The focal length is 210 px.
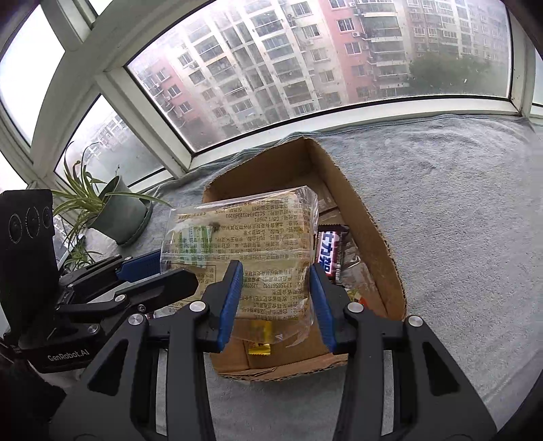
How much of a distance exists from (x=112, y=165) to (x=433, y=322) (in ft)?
2.579

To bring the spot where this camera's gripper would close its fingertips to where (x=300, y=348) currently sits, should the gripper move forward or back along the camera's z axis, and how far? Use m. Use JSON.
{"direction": "forward", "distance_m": 0.046}

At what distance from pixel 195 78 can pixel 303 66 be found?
0.199 m

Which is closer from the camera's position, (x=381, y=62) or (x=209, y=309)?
(x=209, y=309)

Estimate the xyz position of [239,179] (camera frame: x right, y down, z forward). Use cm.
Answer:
(-4.9, -5.1, 29.9)

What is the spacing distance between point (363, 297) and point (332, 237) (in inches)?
2.81

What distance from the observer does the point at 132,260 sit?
13.6 centimetres

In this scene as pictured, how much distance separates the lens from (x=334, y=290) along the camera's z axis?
0.302 ft

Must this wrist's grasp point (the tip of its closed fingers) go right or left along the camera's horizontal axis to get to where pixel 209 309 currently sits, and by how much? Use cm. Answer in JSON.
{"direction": "left", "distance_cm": 2.7}

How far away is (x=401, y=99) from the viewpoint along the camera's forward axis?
29.9cm

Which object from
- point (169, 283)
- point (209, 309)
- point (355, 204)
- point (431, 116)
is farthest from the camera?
point (431, 116)

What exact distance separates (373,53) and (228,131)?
1.074ft

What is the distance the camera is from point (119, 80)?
258mm

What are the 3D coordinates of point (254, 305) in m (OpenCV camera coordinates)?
(-0.011, 0.053, 0.114)

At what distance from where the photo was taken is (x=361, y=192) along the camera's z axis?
25.7cm

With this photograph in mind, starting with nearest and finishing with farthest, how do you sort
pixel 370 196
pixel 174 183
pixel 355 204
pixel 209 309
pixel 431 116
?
pixel 209 309 → pixel 355 204 → pixel 370 196 → pixel 431 116 → pixel 174 183

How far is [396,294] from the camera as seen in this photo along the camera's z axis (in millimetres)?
133

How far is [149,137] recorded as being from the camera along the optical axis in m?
0.362

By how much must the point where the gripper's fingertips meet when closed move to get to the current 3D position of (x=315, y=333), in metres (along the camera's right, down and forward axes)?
(0.041, 0.081, 0.050)

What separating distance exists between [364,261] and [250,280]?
0.450ft

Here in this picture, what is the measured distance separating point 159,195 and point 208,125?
21.6 centimetres

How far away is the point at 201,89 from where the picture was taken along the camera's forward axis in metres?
0.333

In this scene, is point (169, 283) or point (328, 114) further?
point (328, 114)

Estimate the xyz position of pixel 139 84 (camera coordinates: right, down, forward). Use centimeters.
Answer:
(-27.0, -26.3, 29.9)

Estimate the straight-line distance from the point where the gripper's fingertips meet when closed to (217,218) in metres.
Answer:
0.051

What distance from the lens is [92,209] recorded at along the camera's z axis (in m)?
0.346

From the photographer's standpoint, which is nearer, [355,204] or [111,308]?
[111,308]
